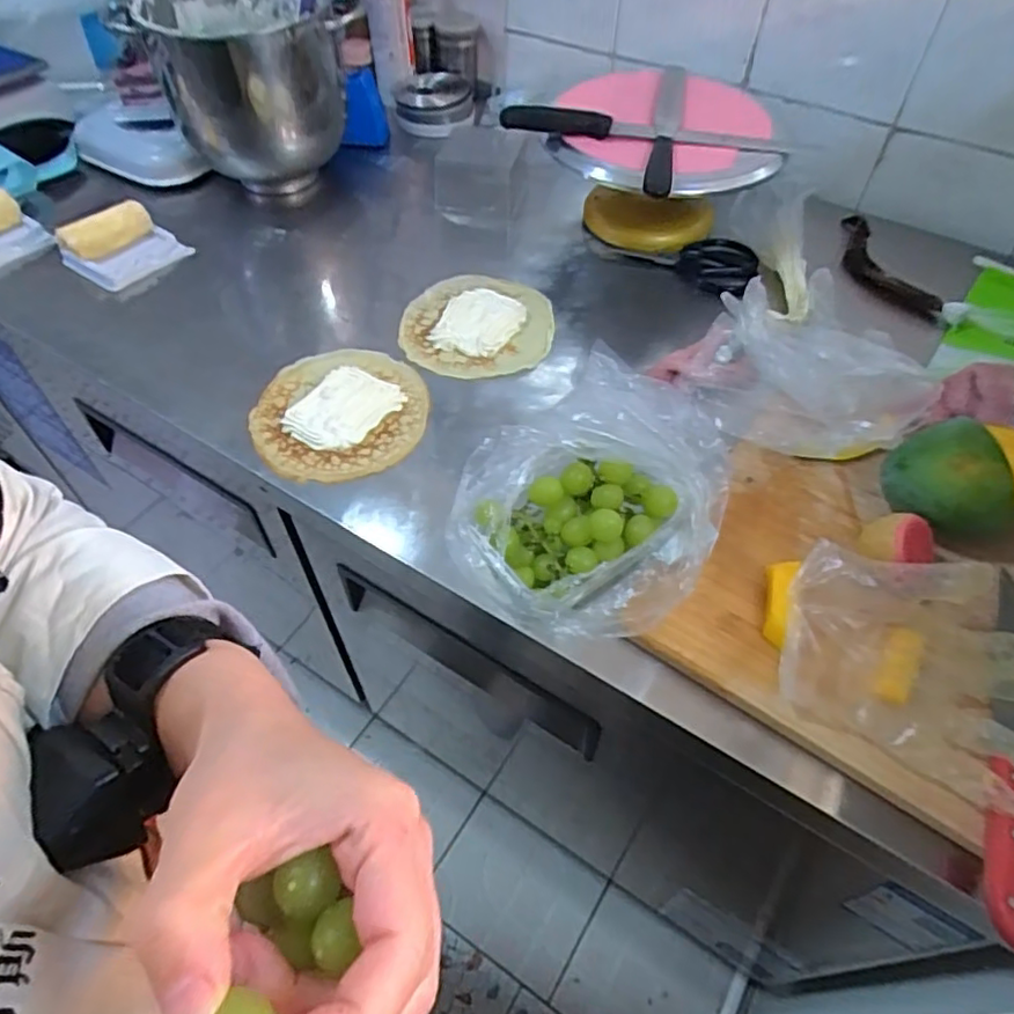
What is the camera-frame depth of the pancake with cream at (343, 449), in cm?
70.0
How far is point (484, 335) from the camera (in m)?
0.776
